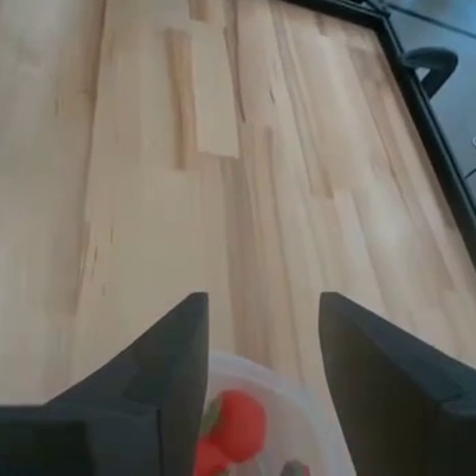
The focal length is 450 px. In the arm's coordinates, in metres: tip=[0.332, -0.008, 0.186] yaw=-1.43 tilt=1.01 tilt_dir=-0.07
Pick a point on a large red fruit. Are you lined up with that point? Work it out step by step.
Large red fruit: pixel (238, 432)
Where the gripper would land if lowered straight down: (139, 447)
Gap right in the image ≈ 0.050 m
Gap up in the image ≈ 0.006 m
Image right, in the arm's axes = (cos(yaw), sin(yaw)) = (cos(-1.43), sin(-1.43)) = (0.140, -0.990)
Image up, in the arm's axes = (-sin(yaw), cos(yaw)) = (0.990, 0.140)
Move = gap right × image right + gap up × image up = 0.050 × (0.140, -0.990) + 0.006 × (0.990, 0.140) = (0.013, -0.049) m
Goal = tip + move = (0.332, -0.008) + (0.013, -0.049) = (0.345, -0.057) m
Distance to move = √(0.013² + (-0.049)²) = 0.051 m
Lined up (within 0.02 m)? 0.051 ≥ 0.02, so no
